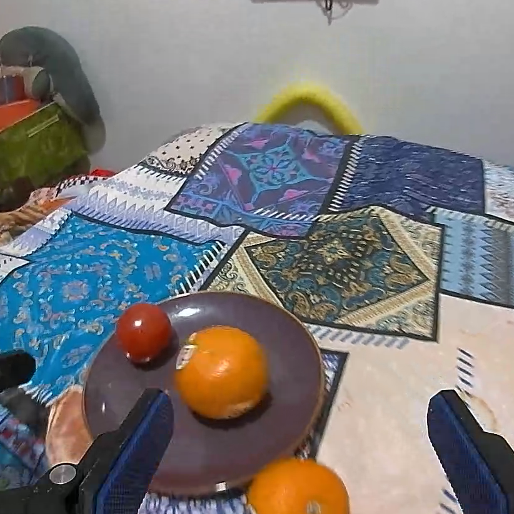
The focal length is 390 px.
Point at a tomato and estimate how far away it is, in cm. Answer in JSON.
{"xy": [144, 331], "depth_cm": 29.5}
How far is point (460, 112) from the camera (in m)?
1.11
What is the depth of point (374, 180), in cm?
52.3
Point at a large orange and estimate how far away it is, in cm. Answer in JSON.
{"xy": [301, 506], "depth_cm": 19.2}
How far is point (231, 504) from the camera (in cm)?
22.9
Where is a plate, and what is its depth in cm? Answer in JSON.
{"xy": [210, 455], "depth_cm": 25.0}
